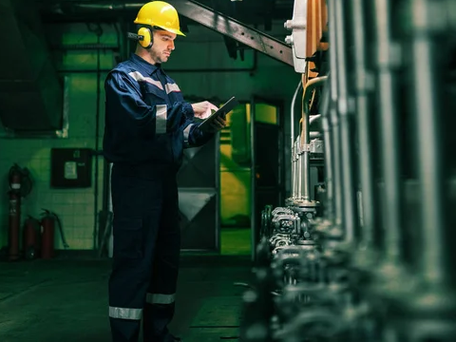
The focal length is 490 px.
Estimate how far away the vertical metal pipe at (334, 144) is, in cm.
99.5
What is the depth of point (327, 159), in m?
1.089
